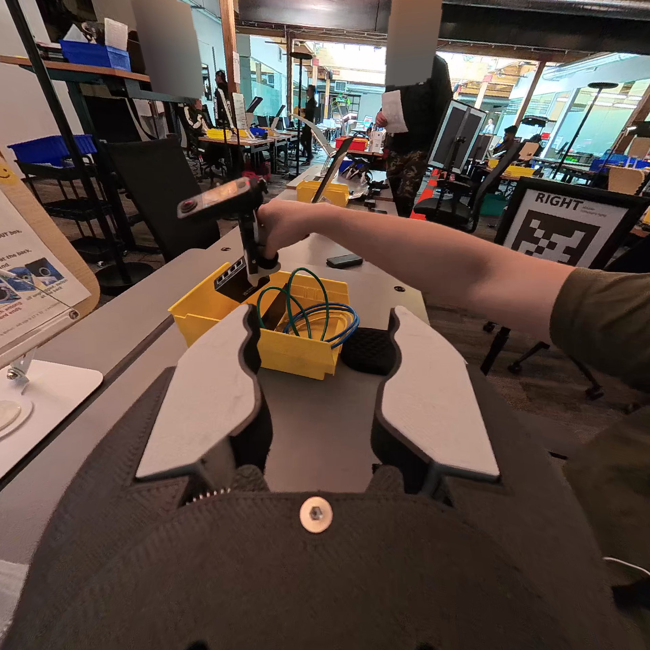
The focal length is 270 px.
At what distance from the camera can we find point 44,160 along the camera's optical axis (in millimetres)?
1746

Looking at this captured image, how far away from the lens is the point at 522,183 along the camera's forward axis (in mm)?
680

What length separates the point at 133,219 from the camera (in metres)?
2.579

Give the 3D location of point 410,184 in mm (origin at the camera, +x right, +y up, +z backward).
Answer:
(633, 1042, -2021)

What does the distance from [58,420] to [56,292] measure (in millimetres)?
183

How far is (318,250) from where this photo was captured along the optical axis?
108.3cm

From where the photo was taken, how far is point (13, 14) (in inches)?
46.51

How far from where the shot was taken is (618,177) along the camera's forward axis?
88.15 inches

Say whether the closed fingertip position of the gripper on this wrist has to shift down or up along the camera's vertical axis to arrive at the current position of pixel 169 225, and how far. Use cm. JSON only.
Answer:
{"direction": "up", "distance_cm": 35.4}

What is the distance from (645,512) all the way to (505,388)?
1.400 meters

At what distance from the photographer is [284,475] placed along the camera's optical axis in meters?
0.362

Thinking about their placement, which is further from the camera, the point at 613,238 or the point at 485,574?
the point at 613,238

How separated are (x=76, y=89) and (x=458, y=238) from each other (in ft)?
8.852

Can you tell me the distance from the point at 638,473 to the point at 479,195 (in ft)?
8.017

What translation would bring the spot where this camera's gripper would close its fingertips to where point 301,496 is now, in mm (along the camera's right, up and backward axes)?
(-4, -42, 91)

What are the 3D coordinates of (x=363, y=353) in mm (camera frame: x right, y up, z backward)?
(77, -56, -543)

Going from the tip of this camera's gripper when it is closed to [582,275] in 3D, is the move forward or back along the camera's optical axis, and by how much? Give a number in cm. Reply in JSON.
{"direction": "forward", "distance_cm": 17.3}

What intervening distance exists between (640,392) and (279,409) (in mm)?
2204

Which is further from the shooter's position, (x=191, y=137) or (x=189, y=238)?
(x=191, y=137)

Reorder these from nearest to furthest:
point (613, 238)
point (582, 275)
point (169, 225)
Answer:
point (582, 275), point (613, 238), point (169, 225)

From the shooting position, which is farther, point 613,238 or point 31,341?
point 613,238

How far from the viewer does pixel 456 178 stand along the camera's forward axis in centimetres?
246.0

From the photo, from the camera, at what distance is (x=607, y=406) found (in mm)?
1458

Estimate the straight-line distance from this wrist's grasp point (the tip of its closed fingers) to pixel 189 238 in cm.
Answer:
114.7

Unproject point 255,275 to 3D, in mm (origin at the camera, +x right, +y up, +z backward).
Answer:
(-121, 86, -472)

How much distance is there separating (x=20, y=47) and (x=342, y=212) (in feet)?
19.624

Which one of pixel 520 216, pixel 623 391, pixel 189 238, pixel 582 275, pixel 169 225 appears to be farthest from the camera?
pixel 623 391
